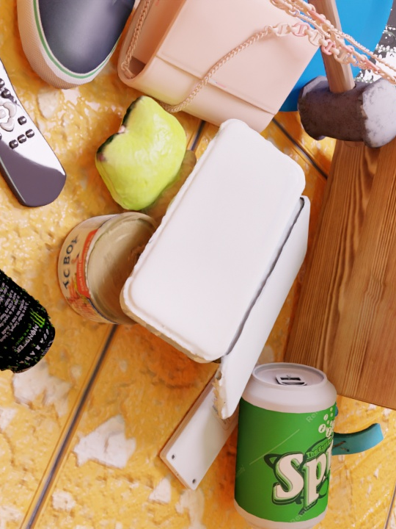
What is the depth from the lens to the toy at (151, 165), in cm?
55.0
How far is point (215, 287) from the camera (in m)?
0.52
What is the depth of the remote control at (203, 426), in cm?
62.2
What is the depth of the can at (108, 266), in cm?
52.2
